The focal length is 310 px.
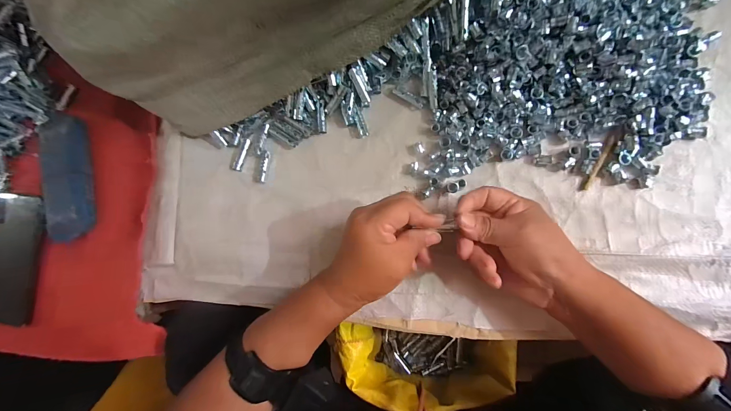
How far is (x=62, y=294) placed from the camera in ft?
1.30

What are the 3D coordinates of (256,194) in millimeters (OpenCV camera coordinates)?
(-131, -13, 373)

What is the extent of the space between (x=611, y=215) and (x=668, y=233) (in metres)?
0.05

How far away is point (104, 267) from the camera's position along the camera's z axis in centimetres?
36.6

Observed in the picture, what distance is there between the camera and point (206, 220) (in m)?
0.38

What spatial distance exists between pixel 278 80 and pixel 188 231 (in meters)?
0.21

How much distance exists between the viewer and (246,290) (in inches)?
14.77

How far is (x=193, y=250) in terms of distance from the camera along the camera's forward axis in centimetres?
38.5

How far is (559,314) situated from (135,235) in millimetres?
462

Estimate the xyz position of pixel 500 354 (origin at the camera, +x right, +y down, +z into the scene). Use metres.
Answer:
(0.183, 0.203, 0.424)

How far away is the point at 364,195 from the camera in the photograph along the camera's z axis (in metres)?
0.35

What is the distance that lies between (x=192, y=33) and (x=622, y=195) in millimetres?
431

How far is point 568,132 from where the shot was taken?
12.40 inches

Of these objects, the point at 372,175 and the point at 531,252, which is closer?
the point at 531,252

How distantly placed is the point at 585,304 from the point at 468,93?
215mm

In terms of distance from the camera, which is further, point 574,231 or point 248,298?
point 248,298

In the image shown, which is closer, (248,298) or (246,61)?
(246,61)

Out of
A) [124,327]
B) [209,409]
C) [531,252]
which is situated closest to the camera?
[531,252]

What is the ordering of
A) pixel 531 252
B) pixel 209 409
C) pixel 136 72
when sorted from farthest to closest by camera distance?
pixel 136 72
pixel 209 409
pixel 531 252

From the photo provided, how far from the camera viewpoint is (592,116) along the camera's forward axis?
307 mm

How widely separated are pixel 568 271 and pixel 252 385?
28.3 cm

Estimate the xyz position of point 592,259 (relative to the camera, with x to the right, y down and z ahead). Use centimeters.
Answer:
(22.5, 5.4, 31.0)

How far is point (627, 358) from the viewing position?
0.811 feet
